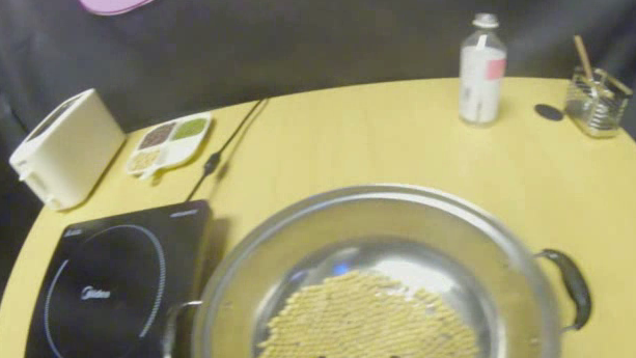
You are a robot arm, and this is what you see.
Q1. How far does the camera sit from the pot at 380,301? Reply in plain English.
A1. Close to 28.7 centimeters.

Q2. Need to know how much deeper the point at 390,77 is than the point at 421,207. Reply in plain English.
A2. About 33.2 centimeters.

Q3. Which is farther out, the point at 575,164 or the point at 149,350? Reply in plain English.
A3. It's the point at 575,164.

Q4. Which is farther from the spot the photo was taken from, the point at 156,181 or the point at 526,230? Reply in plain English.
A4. The point at 156,181, I'd say.

